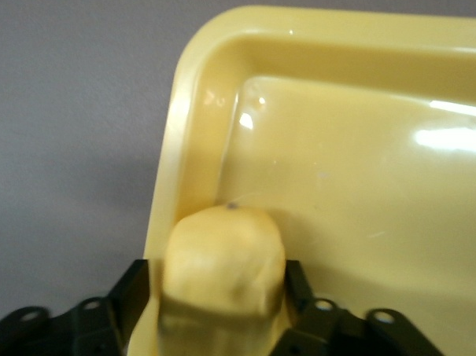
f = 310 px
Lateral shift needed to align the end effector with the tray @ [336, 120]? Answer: 2.5 in right
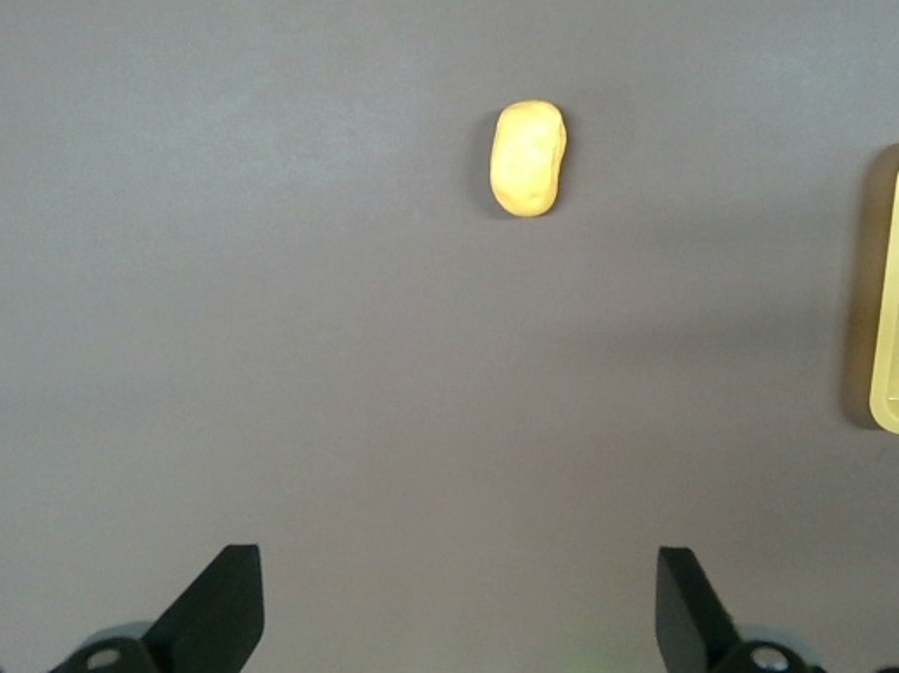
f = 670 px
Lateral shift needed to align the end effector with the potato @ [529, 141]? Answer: 1.2 in right
